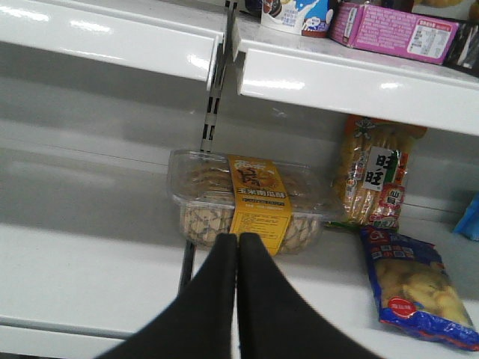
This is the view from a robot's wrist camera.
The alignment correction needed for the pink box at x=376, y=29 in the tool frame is 11.6 cm right and 6.7 cm up.
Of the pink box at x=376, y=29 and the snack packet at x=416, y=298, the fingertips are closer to the pink box.
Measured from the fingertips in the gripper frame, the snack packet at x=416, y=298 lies 21.3 cm right, 23.4 cm down and 25.2 cm forward.
